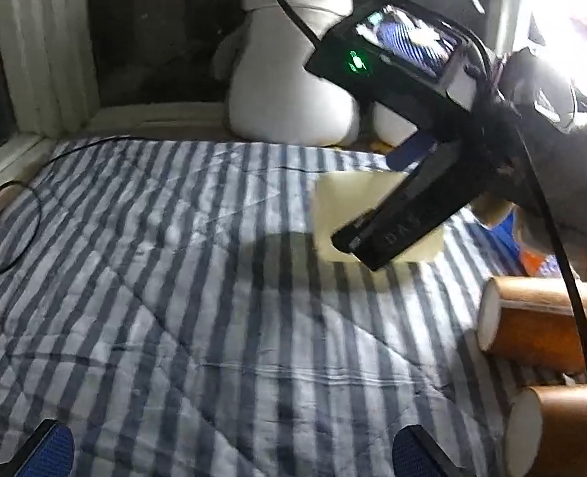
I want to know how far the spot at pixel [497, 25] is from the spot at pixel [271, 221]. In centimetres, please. about 51.4 centimeters
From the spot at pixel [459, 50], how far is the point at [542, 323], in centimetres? about 17.8 centimeters
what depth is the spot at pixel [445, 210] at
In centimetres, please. about 18.0 centimeters
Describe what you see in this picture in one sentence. A black robotic gripper with a small green light is over a pale block on a striped grey and dark blue cloth, with brown cylinders at the right and white objects in the background.
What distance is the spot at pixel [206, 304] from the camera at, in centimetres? about 26.9 centimeters
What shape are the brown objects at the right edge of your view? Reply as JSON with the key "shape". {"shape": "cylinder"}
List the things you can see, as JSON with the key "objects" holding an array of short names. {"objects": ["striped cloth", "black robotic gripper", "pale block", "brown cylinders", "black cable", "white rounded object", "blue and orange object"]}
